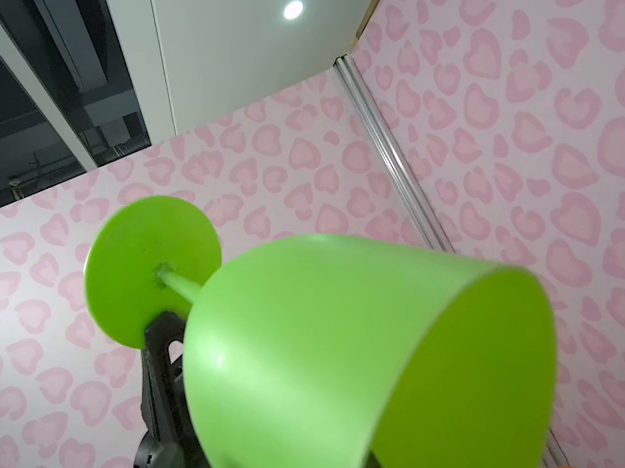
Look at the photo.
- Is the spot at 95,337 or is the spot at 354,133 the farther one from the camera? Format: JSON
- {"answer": "spot at 354,133"}
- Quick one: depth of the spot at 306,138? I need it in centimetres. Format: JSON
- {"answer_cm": 95.6}
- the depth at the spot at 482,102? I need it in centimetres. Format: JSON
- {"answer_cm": 73.0}
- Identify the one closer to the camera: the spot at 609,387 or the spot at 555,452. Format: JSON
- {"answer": "spot at 609,387"}
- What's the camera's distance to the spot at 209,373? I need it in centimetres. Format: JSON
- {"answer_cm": 10.3}
